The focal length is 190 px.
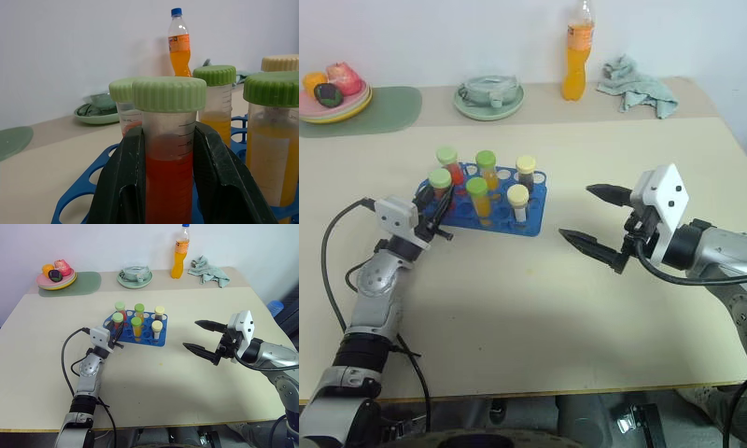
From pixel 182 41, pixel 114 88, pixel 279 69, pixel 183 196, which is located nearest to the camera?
pixel 183 196

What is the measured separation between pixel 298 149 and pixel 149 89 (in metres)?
0.086

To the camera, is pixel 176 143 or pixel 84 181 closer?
pixel 176 143

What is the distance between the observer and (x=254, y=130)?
4.06 inches

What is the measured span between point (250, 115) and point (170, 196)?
63 mm

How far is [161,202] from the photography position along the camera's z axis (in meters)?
0.091

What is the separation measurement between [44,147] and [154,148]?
1.113 ft

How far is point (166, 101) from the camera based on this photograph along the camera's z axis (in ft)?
0.234

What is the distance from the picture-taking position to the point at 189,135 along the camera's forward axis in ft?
0.272

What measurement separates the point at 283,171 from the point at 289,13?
104.9cm

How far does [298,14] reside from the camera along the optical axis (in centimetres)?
85.6

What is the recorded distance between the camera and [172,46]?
0.535m

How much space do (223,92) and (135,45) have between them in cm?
48.4

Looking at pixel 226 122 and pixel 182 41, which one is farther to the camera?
pixel 182 41

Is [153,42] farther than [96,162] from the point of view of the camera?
Yes

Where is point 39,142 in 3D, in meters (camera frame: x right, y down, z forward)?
(-0.229, 0.061, 0.375)

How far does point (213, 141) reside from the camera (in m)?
0.074

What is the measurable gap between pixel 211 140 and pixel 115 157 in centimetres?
3.9

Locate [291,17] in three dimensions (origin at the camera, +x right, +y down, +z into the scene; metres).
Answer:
(0.658, -0.448, 0.841)

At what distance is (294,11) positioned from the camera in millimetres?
844

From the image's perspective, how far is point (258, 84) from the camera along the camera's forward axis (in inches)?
3.61

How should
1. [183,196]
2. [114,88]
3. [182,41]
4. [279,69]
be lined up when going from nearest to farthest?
[183,196] < [114,88] < [279,69] < [182,41]

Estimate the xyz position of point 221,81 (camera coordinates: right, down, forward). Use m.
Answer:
(0.054, -0.024, 0.138)
